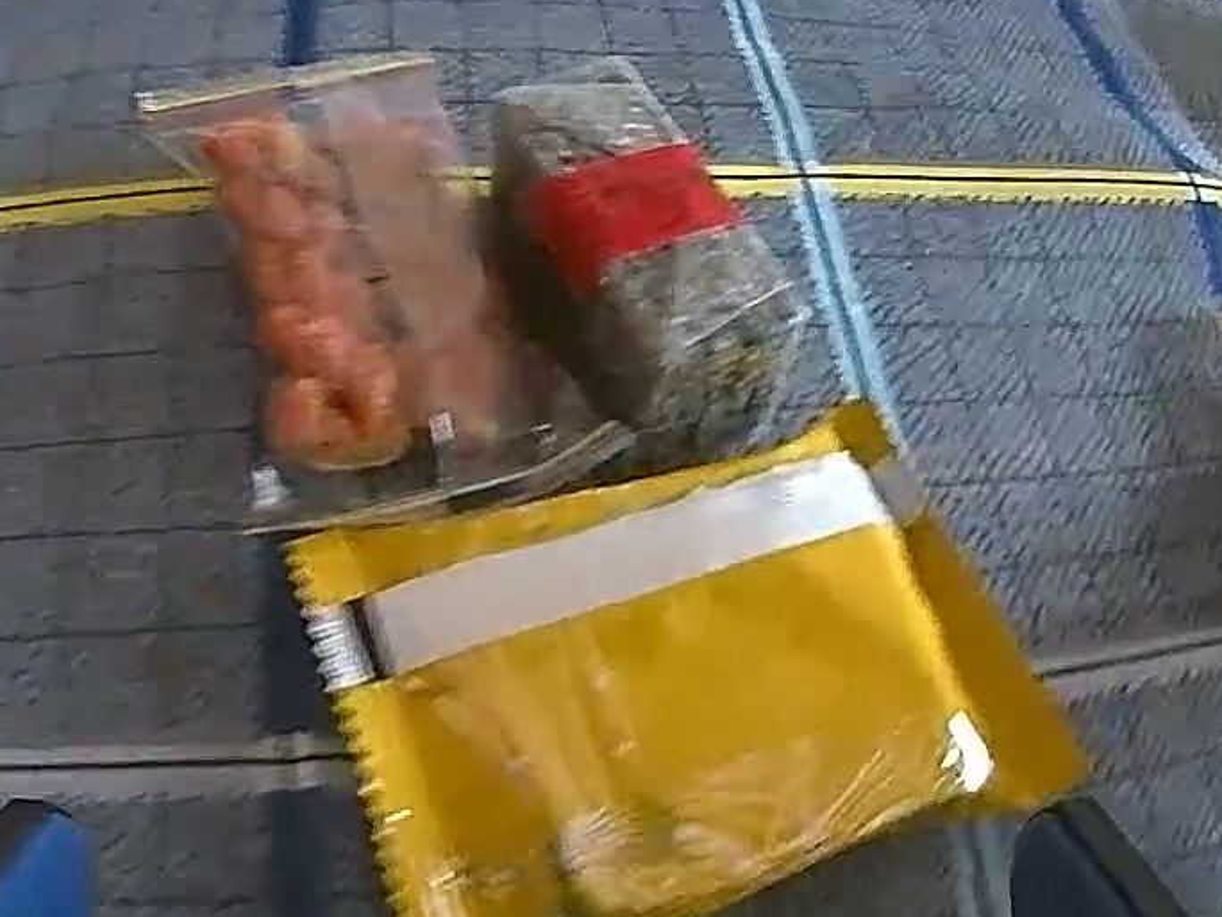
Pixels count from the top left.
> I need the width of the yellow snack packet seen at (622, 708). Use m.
0.059 meters
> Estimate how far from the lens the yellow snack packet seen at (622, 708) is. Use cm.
14.6 centimeters
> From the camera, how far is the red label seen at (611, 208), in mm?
162 millimeters
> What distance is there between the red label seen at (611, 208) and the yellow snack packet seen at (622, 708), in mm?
74 millimeters
